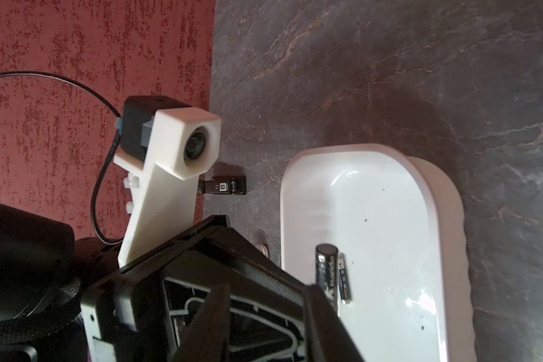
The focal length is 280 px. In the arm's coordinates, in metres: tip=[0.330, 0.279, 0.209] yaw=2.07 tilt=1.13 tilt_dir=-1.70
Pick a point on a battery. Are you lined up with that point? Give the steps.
Battery: at (327, 252)
Where the gripper would land if lowered straight down: (509, 237)
Error right in the image: about -0.009 m
Error up in the image: about 0.008 m (as if seen from straight overhead; perspective puts the point's pixel below the landing spot)
Image right, in the arm's axes = (cos(yaw), sin(yaw)) = (cos(2.07), sin(2.07)) = (-0.479, 0.878)
Image up, in the arm's axes = (-sin(yaw), cos(yaw)) = (-0.878, -0.479)
Move = error right * image right + error up * image up = -0.009 * (-0.479, 0.878) + 0.008 * (-0.878, -0.479) = (-0.003, -0.012) m
New position = tip + move = (0.330, 0.279) + (-0.003, -0.012) = (0.327, 0.267) m
Distance to move = sqrt((-0.003)^2 + (-0.012)^2) = 0.012 m
Lined up (within 0.02 m)? 0.012 < 0.02, so yes
